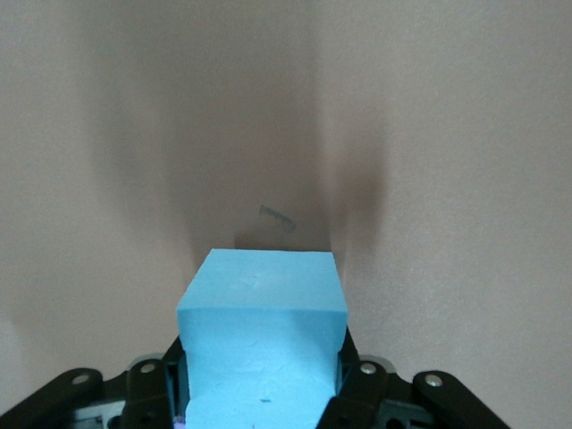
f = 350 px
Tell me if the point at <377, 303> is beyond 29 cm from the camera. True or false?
False.
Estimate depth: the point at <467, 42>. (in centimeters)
14.2 cm.
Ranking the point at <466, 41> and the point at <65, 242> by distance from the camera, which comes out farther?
The point at <65, 242>.
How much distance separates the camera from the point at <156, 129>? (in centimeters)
17.1 cm.
